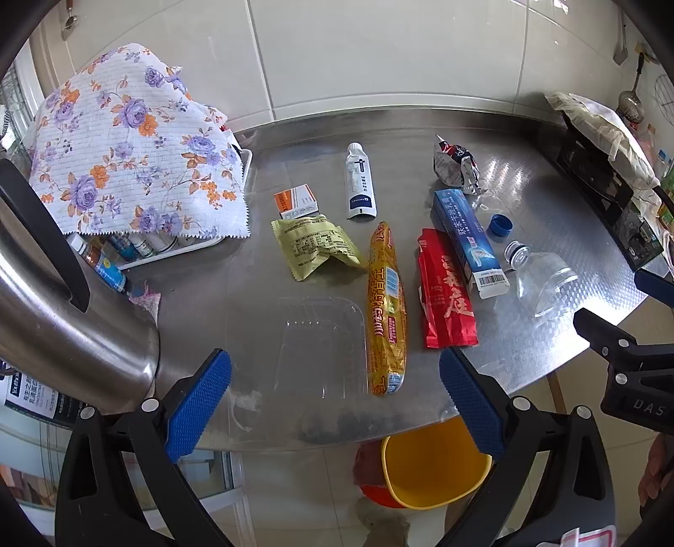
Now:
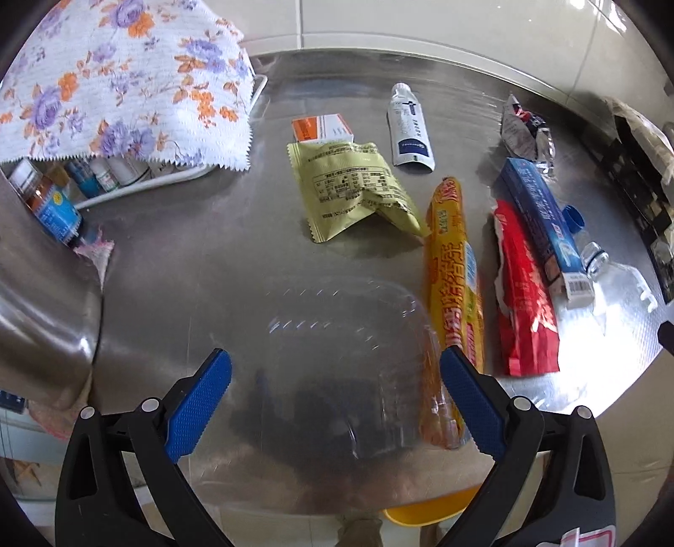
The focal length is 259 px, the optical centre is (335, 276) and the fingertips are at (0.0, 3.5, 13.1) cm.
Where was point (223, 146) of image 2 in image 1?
[230, 222]
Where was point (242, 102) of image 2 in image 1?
[237, 183]
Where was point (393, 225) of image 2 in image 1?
[344, 263]
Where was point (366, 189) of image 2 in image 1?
[319, 246]
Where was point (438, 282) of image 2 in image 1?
[369, 294]
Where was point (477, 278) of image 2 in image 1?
[399, 288]
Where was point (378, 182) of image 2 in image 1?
[326, 240]
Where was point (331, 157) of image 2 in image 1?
[297, 229]
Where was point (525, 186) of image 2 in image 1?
[446, 212]
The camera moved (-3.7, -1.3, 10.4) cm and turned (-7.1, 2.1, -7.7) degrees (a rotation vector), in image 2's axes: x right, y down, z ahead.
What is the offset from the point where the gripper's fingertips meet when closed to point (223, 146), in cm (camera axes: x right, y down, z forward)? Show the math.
In image 1: (230, 222)
Lens distortion: too large to triangulate
Estimated depth ≈ 19.6 cm
Right of the camera ≈ -10.1 cm
Down from the camera ≈ -11.7 cm
From the fingertips = (right, down, depth) - fingertips = (-10.1, -11.7, 19.6) - (0.0, 3.5, 13.1) = (-10.1, -15.2, 6.5) cm
Between the fingers? no
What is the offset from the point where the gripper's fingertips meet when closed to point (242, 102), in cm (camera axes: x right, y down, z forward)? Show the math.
In image 1: (237, 183)
Lens distortion: too large to triangulate
Estimated depth ≈ 21.8 cm
Right of the camera ≈ -9.9 cm
Down from the camera ≈ -18.6 cm
From the fingertips = (right, down, depth) - fingertips = (-9.9, -18.6, 21.8) - (0.0, 3.5, 13.1) = (-9.9, -22.1, 8.7) cm
Between the fingers? no
